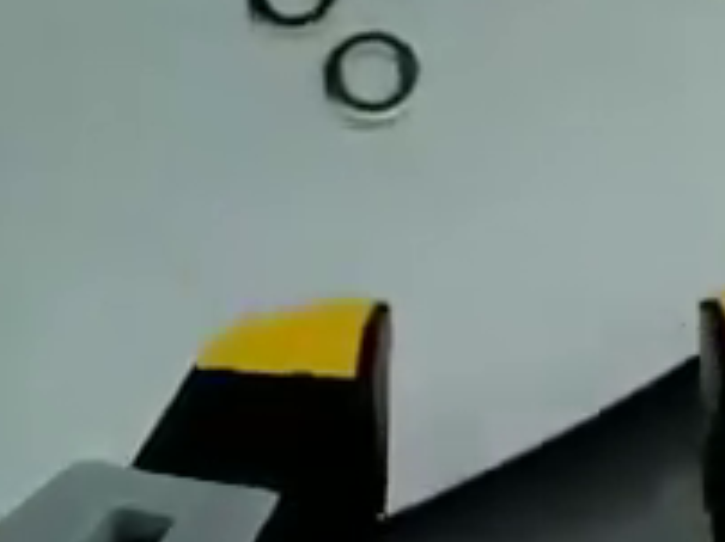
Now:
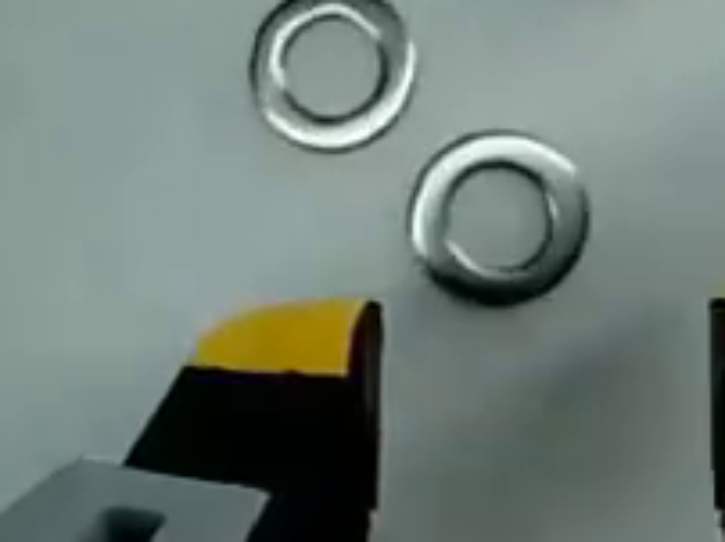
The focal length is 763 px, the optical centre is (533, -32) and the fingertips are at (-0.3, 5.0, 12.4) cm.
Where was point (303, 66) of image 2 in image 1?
out of view
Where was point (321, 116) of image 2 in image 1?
[287, 18]
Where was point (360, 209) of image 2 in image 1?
[302, 65]
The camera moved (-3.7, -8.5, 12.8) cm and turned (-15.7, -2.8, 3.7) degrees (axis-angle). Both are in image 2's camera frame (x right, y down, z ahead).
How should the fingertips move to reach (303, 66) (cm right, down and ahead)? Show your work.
Same point in image 1: out of view, so can't triangulate
Depth by eye ≈ 15.8 cm
Right of the camera ≈ -5.0 cm
Down from the camera ≈ 2.1 cm
From the fingertips = (right, down, depth) - fingertips = (-5.0, 2.1, 15.8) - (-0.3, 5.0, 12.4) = (-4.7, -2.9, 3.4) cm
Between the fingers? no
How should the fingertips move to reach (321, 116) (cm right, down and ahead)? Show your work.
Same point in image 1: (287, 18)
Lens distortion: small
Without the rotation = (287, 18) rotated by (15.7, 2.8, -3.7) degrees = (321, -178)
Disparity in y = -178 - 116 = -294 px
Pixels from centre = -178 - (-32) = -146 px
Depth = (focal length * move down - pixels from centre * move ahead) / disparity = (763 * (-8.5) - (-146) * 12.8) / (-294) = (-6485.5 - (-1868.8)) / (-294) = -4616.7 / (-294) = 15.7 cm
Right of the camera ≈ -4.6 cm
Down from the camera ≈ 3.2 cm
From the fingertips = (right, down, depth) - fingertips = (-4.6, 3.2, 15.7) - (-0.3, 5.0, 12.4) = (-4.3, -1.8, 3.3) cm
Between the fingers? no
